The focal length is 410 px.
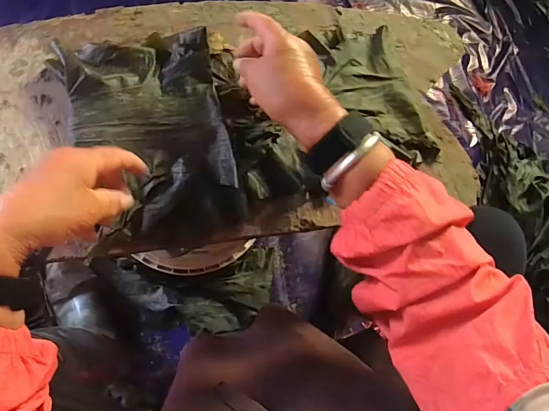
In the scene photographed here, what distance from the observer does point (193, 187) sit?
0.393 metres

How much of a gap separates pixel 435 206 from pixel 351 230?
0.242ft

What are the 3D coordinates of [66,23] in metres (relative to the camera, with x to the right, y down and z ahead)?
(-0.231, -0.224, 0.412)

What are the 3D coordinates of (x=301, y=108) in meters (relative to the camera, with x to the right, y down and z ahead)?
(0.024, -0.077, 0.328)

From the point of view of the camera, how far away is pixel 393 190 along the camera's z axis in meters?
0.314

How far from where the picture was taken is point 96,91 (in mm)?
371

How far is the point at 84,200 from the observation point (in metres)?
0.271

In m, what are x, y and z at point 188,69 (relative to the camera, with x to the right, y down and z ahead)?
(-0.086, -0.149, 0.423)

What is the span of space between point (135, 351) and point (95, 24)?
570mm

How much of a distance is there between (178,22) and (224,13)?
6.4 cm

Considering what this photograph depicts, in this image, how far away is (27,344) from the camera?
0.788 feet

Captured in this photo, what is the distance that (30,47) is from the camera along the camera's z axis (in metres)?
0.393

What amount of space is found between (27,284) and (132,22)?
0.719 m

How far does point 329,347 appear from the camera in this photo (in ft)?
1.441

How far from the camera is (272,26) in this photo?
1.158 feet

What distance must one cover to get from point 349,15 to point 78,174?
0.445 meters

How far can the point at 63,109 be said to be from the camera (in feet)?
1.250
